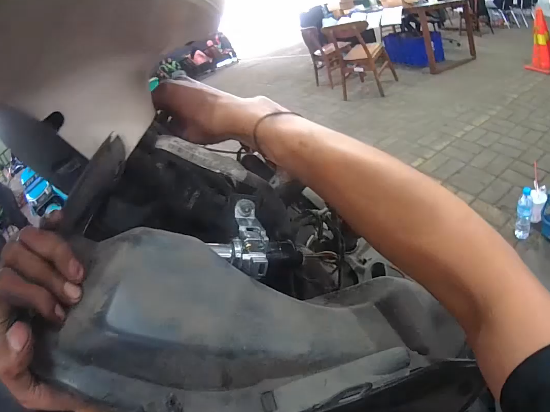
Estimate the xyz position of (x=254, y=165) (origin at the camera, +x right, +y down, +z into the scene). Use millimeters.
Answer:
(-24, -46, 359)

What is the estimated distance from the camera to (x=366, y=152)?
0.765 ft

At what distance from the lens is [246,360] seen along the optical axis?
180mm

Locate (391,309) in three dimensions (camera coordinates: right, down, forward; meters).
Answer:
(0.098, 0.087, 0.245)

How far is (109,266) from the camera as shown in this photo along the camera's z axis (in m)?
0.179

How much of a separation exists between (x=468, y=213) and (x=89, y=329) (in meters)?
0.250

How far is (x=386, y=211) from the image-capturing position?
0.209 metres

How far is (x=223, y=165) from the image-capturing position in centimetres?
28.0

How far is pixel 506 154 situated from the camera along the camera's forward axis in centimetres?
140.2

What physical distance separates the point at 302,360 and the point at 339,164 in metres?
0.143

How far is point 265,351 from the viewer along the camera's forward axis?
0.183 metres

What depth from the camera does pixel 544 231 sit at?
90.5 centimetres

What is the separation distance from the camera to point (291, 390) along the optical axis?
0.591 ft

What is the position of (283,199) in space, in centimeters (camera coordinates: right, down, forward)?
(0.9, -0.7, 33.8)
